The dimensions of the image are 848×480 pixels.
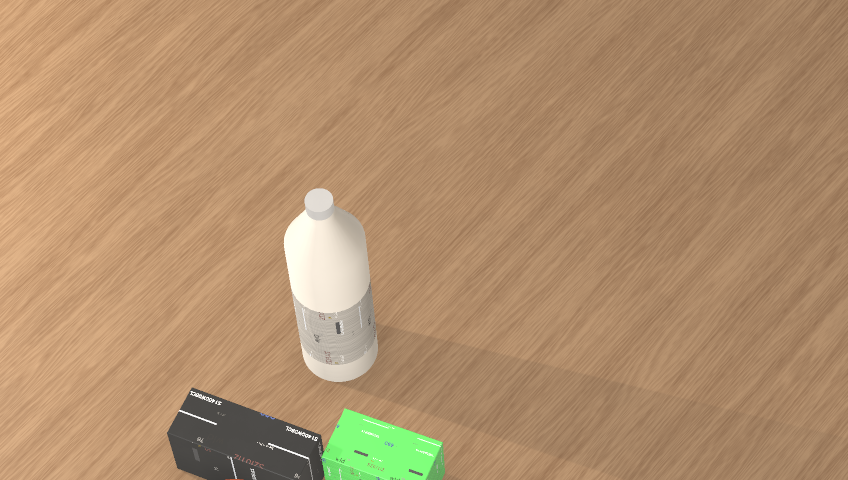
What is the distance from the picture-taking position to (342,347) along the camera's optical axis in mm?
2431

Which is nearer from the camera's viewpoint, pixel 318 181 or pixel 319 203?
pixel 319 203

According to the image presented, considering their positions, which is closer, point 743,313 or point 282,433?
point 282,433

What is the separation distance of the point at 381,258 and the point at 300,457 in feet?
1.08

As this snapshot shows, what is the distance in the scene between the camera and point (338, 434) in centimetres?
237.4

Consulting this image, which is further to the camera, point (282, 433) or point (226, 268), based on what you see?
point (226, 268)

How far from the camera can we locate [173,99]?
107.26 inches

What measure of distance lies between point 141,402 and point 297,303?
0.799 ft

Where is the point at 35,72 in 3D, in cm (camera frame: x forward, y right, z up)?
(275.6, -49.4, 21.3)

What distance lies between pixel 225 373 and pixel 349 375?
5.73 inches

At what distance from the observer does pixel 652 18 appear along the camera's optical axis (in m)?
2.76

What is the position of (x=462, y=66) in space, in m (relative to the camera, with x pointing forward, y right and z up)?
(2.734, 0.049, 0.219)

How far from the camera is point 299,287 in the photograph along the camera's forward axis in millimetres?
2343

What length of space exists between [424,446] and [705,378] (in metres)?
0.35

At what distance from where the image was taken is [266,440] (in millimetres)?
2360

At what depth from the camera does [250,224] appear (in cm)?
261.8

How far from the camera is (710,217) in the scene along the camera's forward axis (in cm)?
259.8
